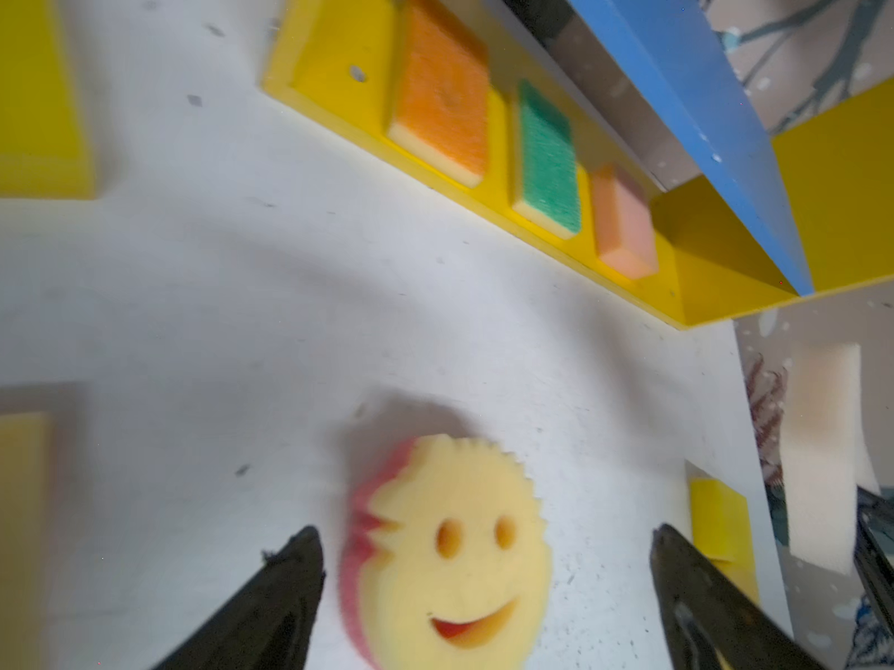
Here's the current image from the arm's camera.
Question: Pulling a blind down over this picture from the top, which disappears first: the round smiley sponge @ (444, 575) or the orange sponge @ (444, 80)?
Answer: The orange sponge.

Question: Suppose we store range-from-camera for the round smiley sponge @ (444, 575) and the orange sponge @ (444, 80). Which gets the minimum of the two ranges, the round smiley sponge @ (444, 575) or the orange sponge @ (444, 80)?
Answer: The round smiley sponge.

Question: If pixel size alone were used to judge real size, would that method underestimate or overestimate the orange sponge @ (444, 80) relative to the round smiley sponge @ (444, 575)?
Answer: Underestimate.

